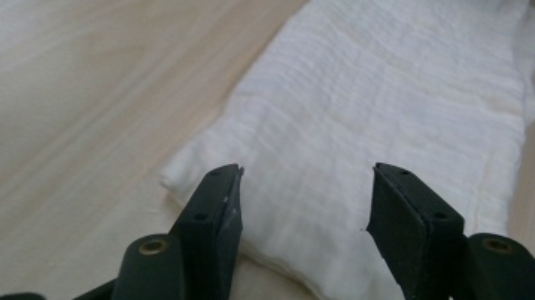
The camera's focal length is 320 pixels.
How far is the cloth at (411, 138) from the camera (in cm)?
15.6
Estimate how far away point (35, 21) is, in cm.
14.6
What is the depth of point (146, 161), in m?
0.126
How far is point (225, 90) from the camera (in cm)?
15.1
